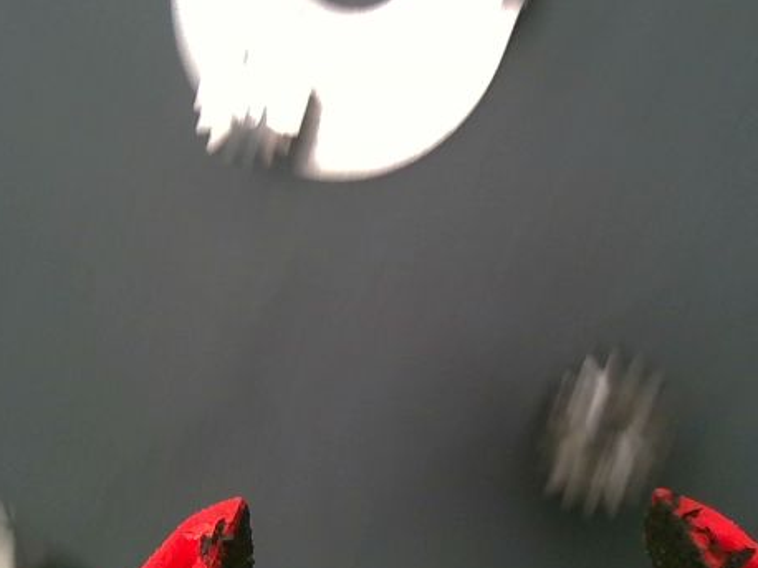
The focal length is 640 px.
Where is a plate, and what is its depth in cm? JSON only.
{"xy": [402, 73], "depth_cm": 24.1}
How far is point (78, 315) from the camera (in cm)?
24.7
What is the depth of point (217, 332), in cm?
25.2
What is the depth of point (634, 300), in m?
0.256
